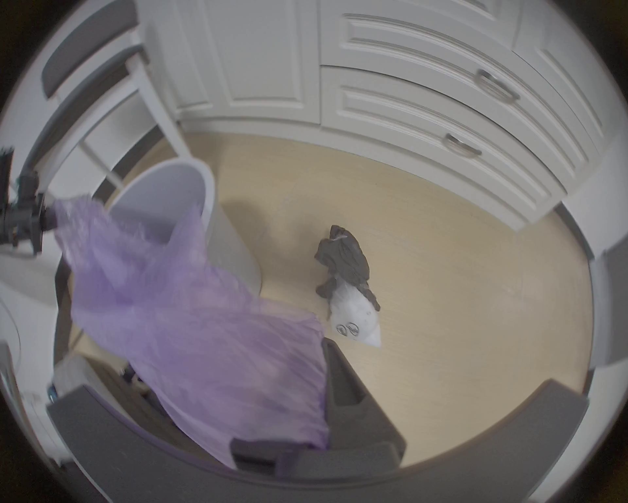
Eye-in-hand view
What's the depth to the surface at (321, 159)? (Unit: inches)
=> 19.5
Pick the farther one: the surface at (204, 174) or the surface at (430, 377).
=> surface at (430, 377)
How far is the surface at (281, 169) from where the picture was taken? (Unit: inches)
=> 19.0
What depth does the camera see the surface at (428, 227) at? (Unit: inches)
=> 15.4
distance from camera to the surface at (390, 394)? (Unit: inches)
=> 9.8
